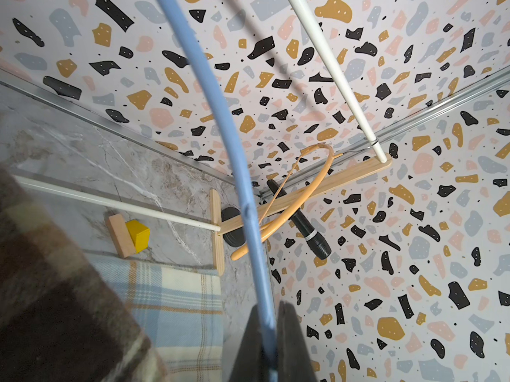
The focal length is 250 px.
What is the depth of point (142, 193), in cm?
51.9
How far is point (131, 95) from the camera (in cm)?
49.7
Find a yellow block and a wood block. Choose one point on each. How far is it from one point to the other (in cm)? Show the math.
Yellow block: pixel (139, 232), depth ≈ 45.7 cm
Wood block: pixel (115, 221), depth ≈ 43.9 cm
Gap across the image ≈ 4.1 cm
Depth gap = 45.7 − 43.9 = 1.8 cm
Straight-line distance = √(gap across the image² + depth gap²) = √(4.1² + 1.8²) = 4.5 cm
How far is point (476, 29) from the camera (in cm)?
52.9
